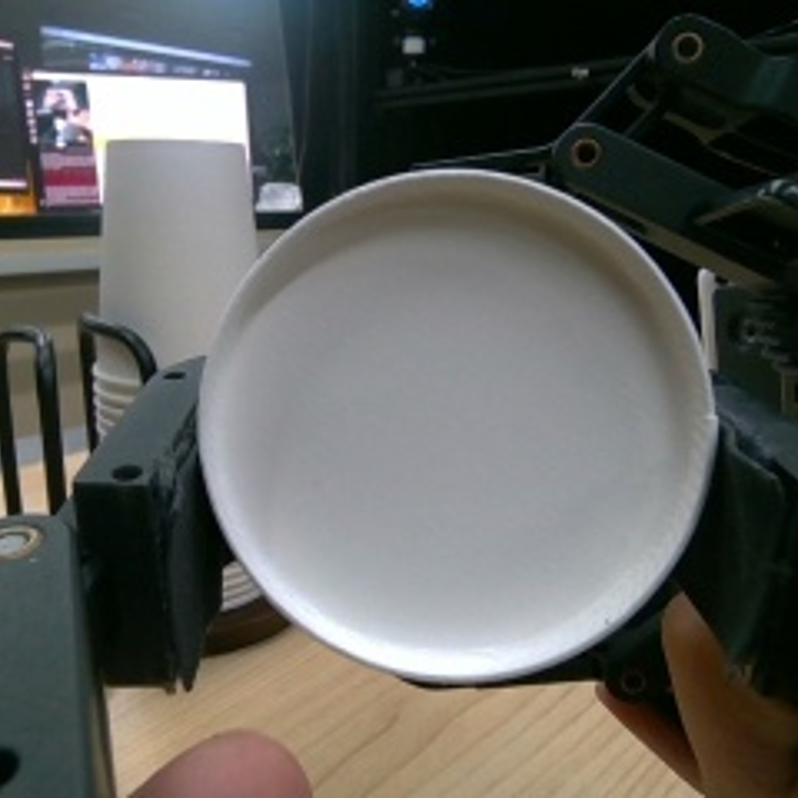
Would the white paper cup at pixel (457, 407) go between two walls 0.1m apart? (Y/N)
Y
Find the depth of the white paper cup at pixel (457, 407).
0.09m
